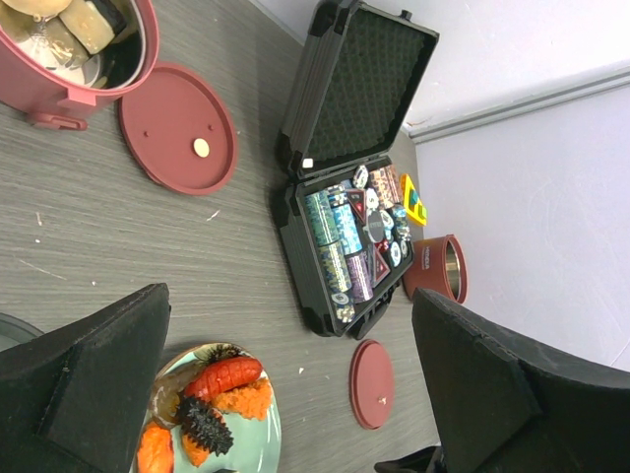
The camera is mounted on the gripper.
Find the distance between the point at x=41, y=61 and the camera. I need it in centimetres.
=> about 33 centimetres
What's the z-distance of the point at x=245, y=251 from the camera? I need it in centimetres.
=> about 51 centimetres
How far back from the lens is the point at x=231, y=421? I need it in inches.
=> about 18 inches
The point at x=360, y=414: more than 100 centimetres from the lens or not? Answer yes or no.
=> no
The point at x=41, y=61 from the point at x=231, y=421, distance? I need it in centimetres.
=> about 38 centimetres
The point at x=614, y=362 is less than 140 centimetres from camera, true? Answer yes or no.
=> yes
